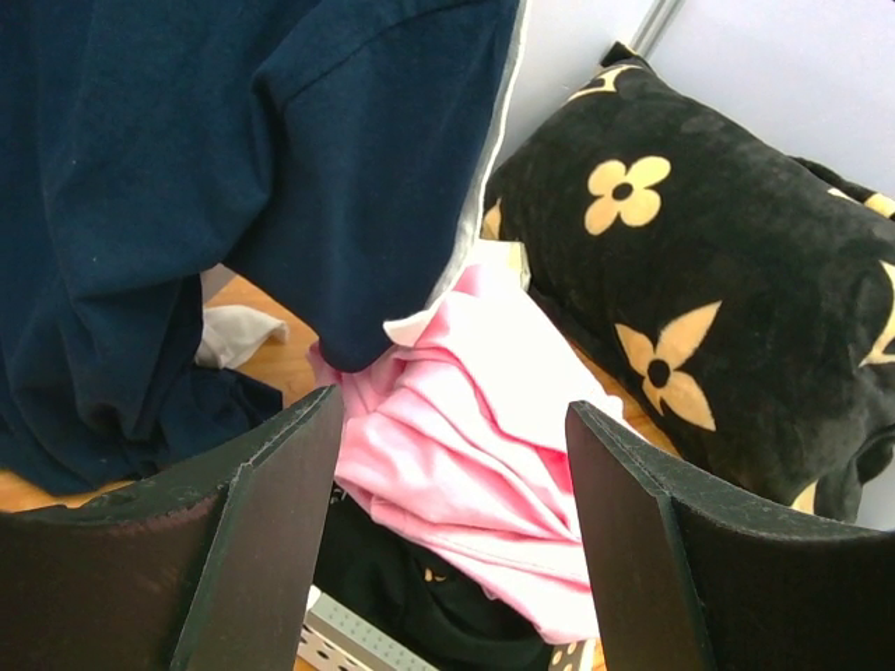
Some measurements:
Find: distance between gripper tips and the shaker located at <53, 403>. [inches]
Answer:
I don't see the shaker anywhere in the frame.
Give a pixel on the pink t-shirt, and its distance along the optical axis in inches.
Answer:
<474, 434>, 10.5 inches
